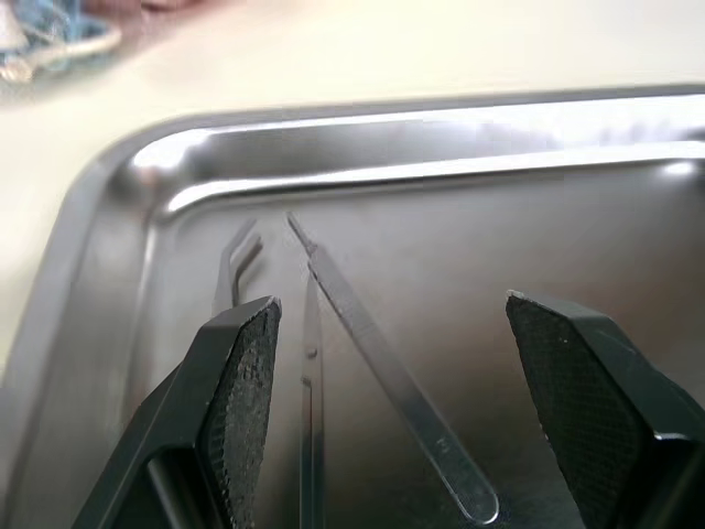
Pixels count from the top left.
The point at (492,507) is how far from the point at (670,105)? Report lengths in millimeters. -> 176 mm
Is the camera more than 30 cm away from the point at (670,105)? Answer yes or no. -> No
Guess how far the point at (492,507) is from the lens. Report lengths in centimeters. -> 9.8 cm
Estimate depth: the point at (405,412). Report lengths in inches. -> 4.5 in
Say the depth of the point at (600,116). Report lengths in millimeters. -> 177 mm
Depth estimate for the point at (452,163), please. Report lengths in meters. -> 0.177 m
